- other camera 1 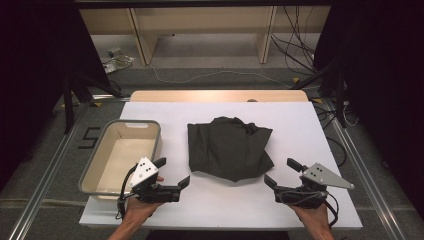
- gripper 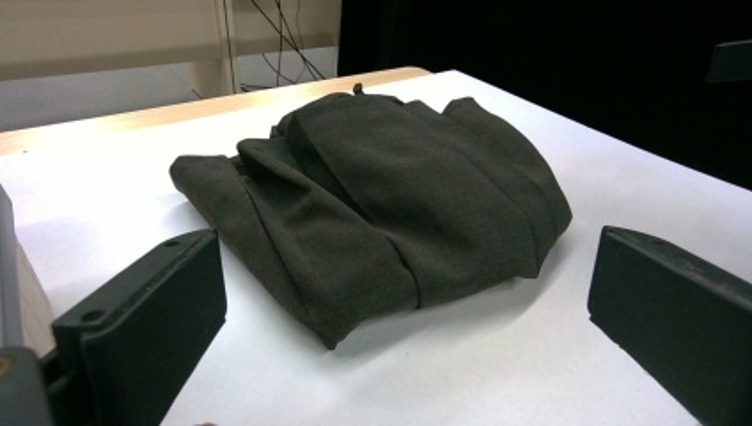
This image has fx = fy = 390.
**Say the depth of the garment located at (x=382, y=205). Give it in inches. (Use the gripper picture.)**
10.3 inches

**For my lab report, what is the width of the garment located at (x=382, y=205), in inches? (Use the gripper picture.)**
9.5 inches

